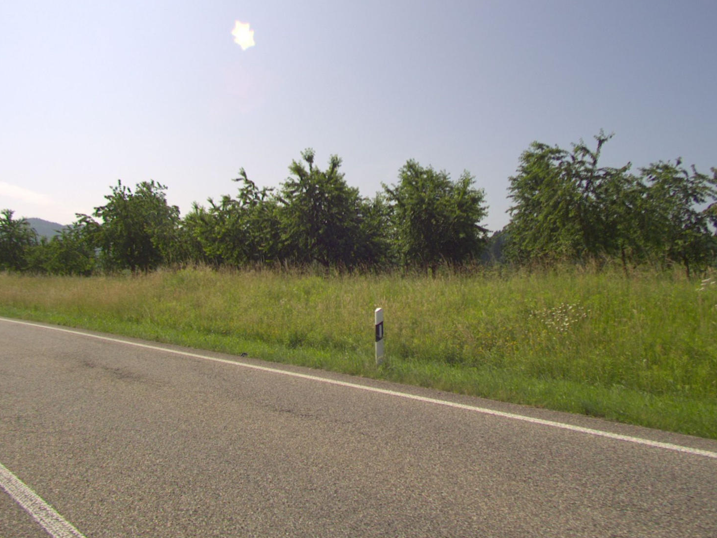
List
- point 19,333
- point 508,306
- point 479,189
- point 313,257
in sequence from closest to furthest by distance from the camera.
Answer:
point 508,306
point 19,333
point 479,189
point 313,257

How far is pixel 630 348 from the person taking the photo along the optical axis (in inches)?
288

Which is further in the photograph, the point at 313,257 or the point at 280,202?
the point at 313,257

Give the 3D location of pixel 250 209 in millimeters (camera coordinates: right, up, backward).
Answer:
(-6981, 3715, -31424)

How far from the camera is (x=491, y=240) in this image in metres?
23.6

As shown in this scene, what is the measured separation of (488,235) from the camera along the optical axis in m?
23.4

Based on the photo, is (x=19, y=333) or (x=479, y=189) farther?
(x=479, y=189)

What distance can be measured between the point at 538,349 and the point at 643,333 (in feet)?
4.84

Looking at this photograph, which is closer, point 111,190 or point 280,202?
point 280,202

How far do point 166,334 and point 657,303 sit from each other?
992 centimetres

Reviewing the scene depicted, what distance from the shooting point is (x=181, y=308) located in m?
14.8

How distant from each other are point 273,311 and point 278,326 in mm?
1208

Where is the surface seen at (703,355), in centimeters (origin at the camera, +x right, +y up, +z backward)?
(472, -115, -697)

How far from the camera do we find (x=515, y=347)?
830cm

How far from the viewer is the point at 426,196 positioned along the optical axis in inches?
859

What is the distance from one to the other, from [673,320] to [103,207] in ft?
126

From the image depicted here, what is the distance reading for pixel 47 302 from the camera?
20382 mm

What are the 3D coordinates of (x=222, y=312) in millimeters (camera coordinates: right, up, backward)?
(-3720, -1146, -13316)

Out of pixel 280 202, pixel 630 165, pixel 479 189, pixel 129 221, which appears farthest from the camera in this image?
pixel 129 221

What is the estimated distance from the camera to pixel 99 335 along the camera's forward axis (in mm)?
11584

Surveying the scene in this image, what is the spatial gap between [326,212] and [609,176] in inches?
518

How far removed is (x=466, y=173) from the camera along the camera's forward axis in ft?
71.3

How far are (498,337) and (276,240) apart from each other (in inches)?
755
